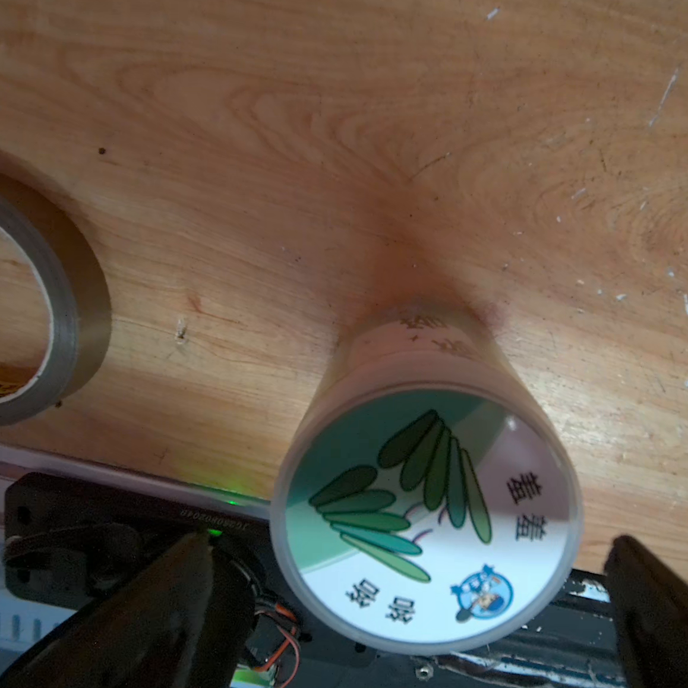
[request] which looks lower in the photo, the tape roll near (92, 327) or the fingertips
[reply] The fingertips are lower in the photo.
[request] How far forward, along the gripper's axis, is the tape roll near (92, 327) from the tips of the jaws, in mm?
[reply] The tape roll near (92, 327): 87 mm.
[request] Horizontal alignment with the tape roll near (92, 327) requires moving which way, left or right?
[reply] Pretty sure it's left.
